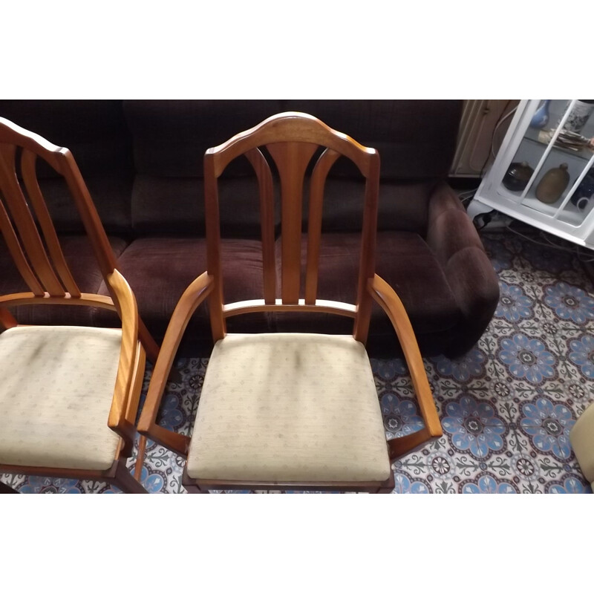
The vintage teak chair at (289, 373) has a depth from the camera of 3.5 feet.
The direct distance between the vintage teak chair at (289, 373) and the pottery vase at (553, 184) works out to 4.2 feet.
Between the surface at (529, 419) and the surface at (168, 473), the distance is 3.4 feet.
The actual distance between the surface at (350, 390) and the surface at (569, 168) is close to 4.2 feet.
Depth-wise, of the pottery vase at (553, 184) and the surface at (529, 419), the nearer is the surface at (529, 419).
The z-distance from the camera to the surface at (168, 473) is 4.3 feet.
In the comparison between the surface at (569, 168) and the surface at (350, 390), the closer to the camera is the surface at (350, 390).
